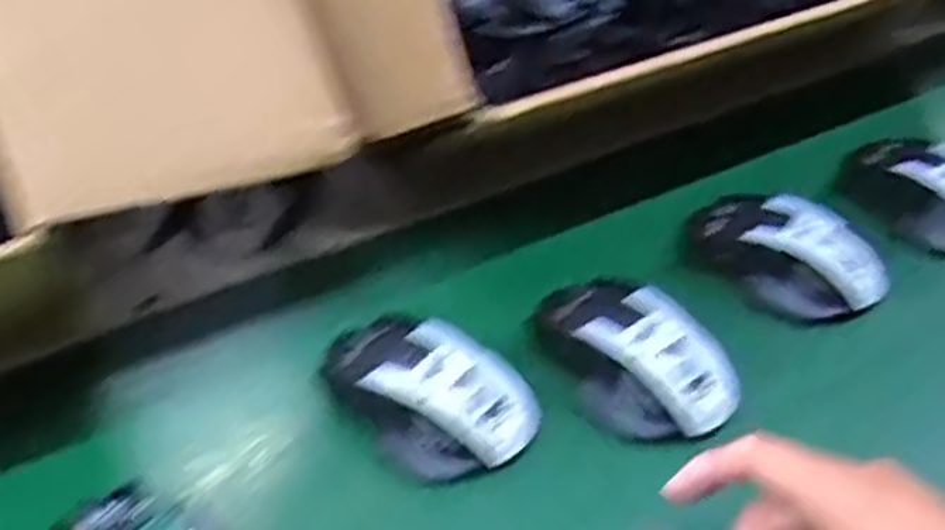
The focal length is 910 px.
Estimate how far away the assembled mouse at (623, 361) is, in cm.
47.9
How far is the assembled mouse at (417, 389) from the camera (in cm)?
46.4
